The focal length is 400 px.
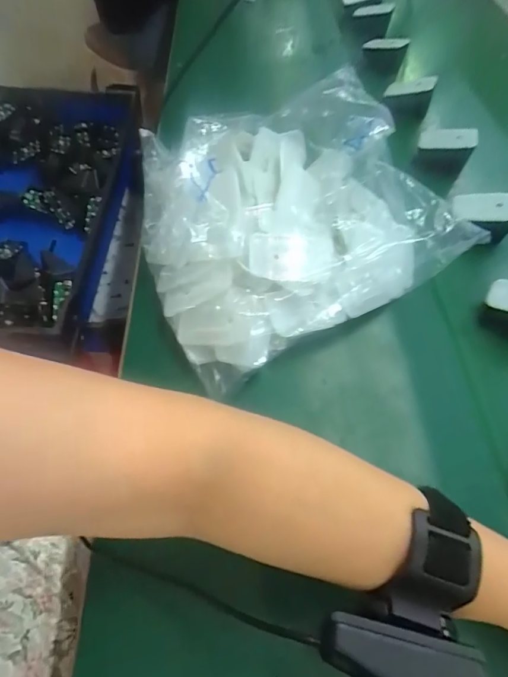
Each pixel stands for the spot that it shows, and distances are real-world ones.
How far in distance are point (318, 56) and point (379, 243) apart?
49.6 cm

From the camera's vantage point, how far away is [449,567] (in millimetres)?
188

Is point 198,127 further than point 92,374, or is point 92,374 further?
point 198,127

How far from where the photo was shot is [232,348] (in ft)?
1.076

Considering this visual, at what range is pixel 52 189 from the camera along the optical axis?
61.8cm

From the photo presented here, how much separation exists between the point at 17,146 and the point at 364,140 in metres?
0.624

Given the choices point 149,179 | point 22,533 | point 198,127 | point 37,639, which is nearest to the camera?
point 22,533

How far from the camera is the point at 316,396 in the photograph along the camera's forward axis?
337 millimetres

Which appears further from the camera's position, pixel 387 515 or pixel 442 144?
pixel 442 144

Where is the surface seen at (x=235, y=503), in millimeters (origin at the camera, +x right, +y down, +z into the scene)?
(-9, 77, 190)

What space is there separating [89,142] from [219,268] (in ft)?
1.806

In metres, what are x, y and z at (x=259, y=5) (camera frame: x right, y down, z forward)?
(0.010, -0.688, 0.834)

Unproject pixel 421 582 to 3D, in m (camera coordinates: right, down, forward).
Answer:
(0.079, 0.115, 0.191)

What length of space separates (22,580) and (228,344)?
258 mm

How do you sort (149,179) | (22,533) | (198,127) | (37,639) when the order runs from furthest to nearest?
(149,179)
(198,127)
(37,639)
(22,533)

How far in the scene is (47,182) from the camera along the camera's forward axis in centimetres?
65.9

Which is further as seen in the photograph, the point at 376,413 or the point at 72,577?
the point at 72,577

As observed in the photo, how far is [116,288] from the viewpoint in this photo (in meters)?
0.674

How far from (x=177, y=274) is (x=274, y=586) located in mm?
259

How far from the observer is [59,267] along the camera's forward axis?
56.3cm

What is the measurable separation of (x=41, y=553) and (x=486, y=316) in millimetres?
473

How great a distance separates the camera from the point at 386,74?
64.7 centimetres

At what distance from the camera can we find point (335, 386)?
1.123 feet
